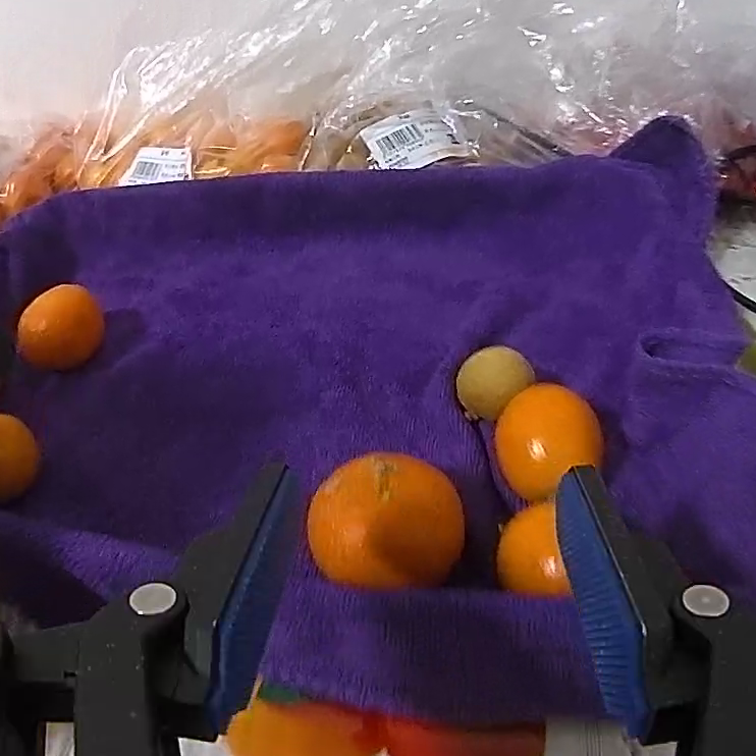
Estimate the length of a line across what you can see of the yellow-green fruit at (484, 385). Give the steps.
Actual span ≈ 2.5 cm
Edges: (461, 407), (518, 353)
Apparent span = √((518 - 461)² + (407 - 353)²) = 79 px
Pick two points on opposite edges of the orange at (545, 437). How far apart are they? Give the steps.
Actual span ≈ 3.1 cm
Edges: (500, 468), (590, 407)
Apparent span = √((590 - 500)² + (468 - 407)²) = 109 px
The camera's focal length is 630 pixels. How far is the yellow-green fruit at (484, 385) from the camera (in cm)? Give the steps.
Distance from the camera = focal length · actual span / apparent span = 630 · 2.5 / 79 = 19.9 cm
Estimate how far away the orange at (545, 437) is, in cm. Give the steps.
Distance from the camera = focal length · actual span / apparent span = 630 · 3.1 / 109 = 17.9 cm
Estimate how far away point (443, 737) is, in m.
0.13
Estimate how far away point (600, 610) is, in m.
0.09
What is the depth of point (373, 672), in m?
0.13
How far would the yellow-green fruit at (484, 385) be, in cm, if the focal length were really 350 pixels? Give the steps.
Distance from the camera = focal length · actual span / apparent span = 350 · 2.5 / 79 = 11.1 cm
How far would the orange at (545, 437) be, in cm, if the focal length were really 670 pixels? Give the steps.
Distance from the camera = focal length · actual span / apparent span = 670 · 3.1 / 109 = 19.1 cm
